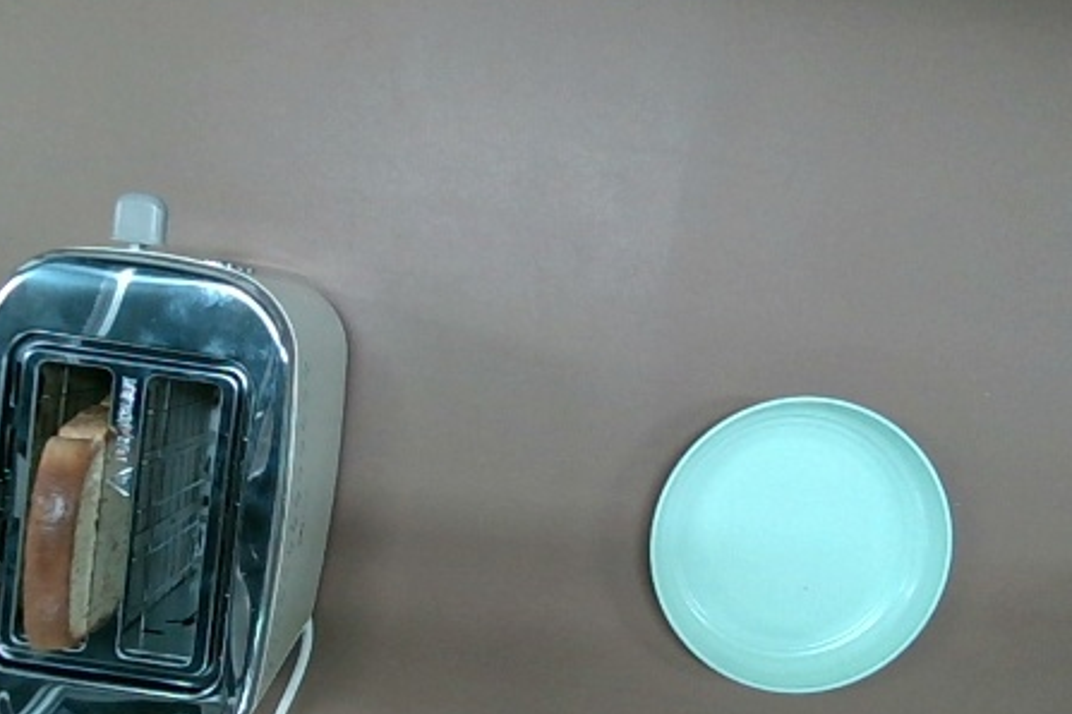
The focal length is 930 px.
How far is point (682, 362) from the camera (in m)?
0.619
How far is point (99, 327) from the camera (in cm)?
43.2
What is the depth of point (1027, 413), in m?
0.621
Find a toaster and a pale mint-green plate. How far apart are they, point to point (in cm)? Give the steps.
Toaster: at (176, 559), depth ≈ 46.8 cm
Pale mint-green plate: at (799, 547), depth ≈ 62.4 cm
Gap in the image plane ≈ 36.8 cm
Depth gap = 62.4 - 46.8 = 15.6 cm
Straight-line distance = √(gap in the image plane² + depth gap²) = √(36.8² + 15.6²) = 40.0 cm
